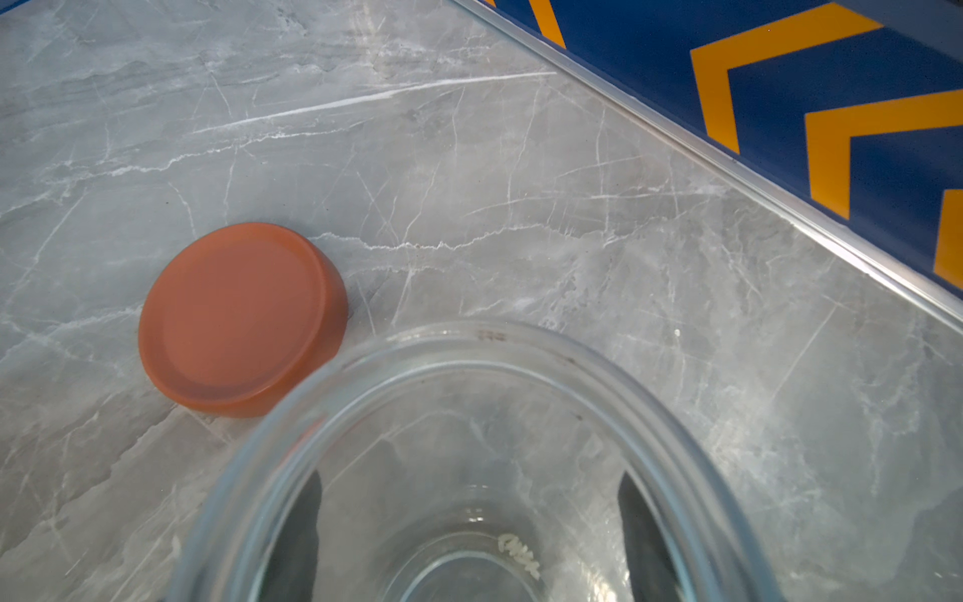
In the pointing direction, the distance still to close between the jaws and the reddish-brown lid is 0.07 m.
The off-center distance of the reddish-brown lid from the gripper centerline is 0.10 m to the left.
